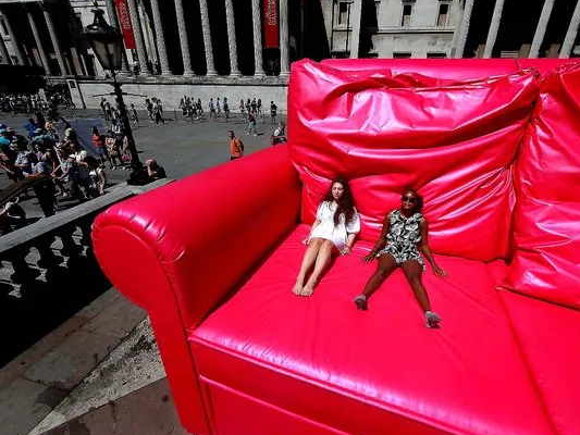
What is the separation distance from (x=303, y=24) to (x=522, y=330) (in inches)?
1259

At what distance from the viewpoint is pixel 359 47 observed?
26.5m

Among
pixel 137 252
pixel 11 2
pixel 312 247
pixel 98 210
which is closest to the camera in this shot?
pixel 137 252

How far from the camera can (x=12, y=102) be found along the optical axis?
91.5ft

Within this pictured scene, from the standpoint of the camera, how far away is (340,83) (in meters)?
2.40

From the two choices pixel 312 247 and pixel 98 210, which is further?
pixel 98 210

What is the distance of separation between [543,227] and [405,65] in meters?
1.67

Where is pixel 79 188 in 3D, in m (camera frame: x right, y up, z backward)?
(-6.34, 0.88, -9.46)

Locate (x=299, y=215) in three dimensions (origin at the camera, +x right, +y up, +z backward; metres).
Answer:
(0.11, 0.02, -2.98)

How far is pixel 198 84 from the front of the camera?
989 inches

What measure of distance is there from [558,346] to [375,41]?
101ft

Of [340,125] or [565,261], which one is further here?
[340,125]

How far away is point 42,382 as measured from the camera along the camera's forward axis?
2.47 m

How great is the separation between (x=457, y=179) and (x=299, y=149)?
137 centimetres

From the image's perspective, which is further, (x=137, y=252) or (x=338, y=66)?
(x=338, y=66)

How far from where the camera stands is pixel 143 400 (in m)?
2.24

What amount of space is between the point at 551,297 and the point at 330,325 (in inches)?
54.2

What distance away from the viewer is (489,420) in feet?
3.66

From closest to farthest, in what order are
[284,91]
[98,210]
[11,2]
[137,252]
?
[137,252]
[98,210]
[284,91]
[11,2]

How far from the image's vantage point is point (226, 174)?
2.23m

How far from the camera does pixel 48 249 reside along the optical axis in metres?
3.22

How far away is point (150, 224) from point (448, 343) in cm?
167

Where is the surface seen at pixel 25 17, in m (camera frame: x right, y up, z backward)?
(-31.95, 24.30, -38.46)
